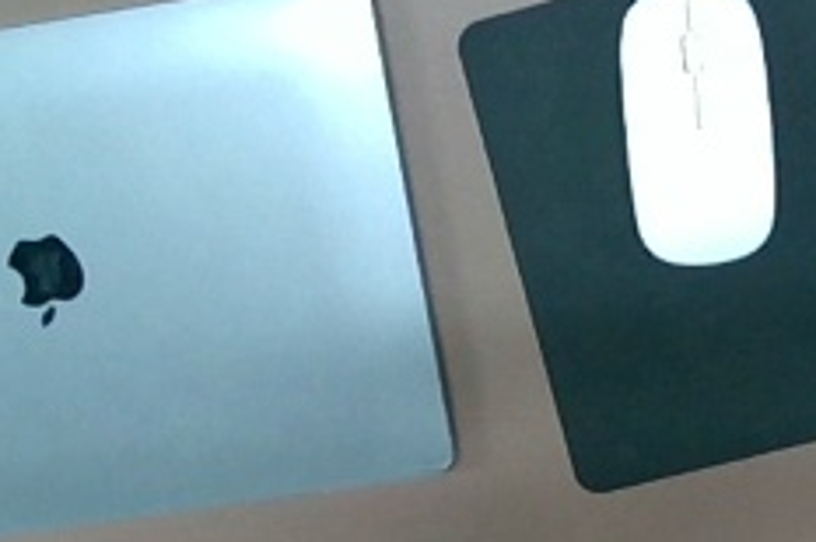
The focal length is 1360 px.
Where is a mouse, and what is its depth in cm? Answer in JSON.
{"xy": [698, 124], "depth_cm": 55.6}
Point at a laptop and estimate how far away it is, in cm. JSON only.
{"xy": [57, 271], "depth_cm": 56.1}
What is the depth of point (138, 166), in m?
0.552
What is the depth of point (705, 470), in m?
0.588
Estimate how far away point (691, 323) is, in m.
0.575
